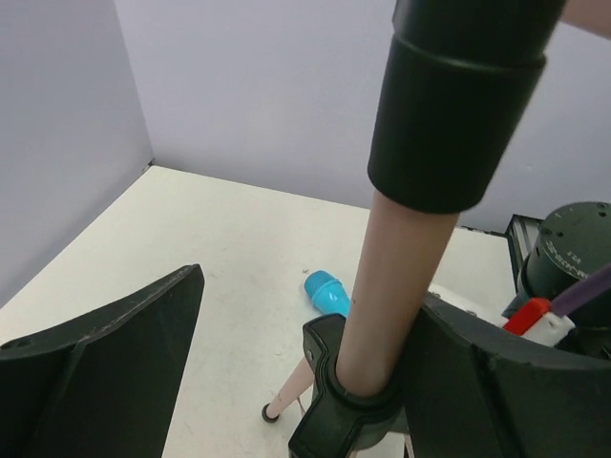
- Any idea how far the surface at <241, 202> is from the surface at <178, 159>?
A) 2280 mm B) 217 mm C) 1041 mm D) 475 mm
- B) 217 mm
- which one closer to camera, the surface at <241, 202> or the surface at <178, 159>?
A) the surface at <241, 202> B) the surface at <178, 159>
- A) the surface at <241, 202>
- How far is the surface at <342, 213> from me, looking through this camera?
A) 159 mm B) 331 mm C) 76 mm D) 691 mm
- D) 691 mm
